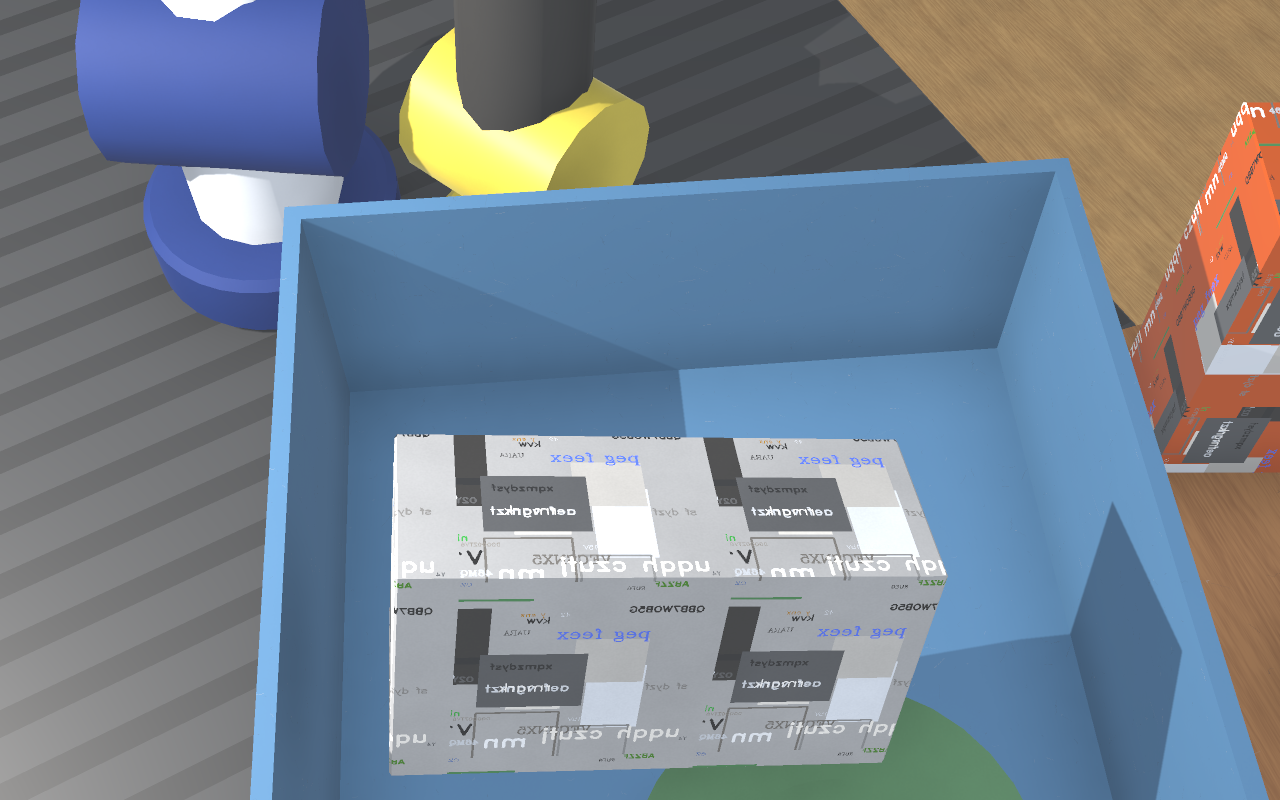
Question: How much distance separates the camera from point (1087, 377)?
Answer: 573 millimeters

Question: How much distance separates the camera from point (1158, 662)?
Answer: 521 millimeters

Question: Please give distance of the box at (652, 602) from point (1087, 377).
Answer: 208 millimeters

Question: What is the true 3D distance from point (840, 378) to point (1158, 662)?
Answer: 207 millimeters

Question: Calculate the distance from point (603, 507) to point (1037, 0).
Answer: 1757 millimeters

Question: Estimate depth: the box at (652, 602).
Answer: 462 millimeters

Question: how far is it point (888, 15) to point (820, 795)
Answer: 1643 millimeters

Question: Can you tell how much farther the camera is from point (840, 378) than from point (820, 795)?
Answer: 134 millimeters

